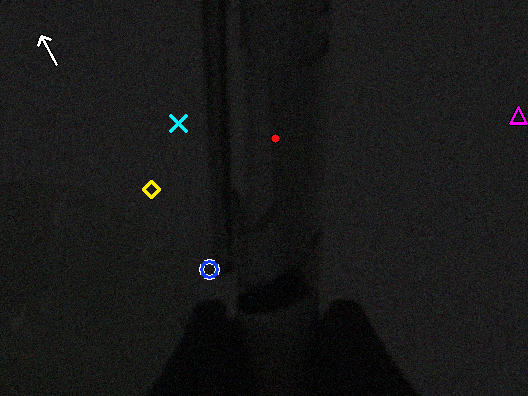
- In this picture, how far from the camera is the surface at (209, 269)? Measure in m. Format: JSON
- {"answer_m": 0.434}
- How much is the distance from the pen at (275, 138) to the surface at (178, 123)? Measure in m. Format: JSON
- {"answer_m": 0.452}
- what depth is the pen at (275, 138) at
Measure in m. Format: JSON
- {"answer_m": 0.097}
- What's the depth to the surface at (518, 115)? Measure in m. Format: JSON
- {"answer_m": 0.504}
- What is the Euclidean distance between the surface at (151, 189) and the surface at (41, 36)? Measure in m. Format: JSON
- {"answer_m": 0.242}
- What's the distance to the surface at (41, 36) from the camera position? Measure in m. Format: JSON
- {"answer_m": 0.670}
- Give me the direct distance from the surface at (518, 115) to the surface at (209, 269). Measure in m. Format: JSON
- {"answer_m": 0.213}
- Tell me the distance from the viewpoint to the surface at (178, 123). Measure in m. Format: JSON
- {"answer_m": 0.543}
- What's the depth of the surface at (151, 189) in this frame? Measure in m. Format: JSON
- {"answer_m": 0.494}
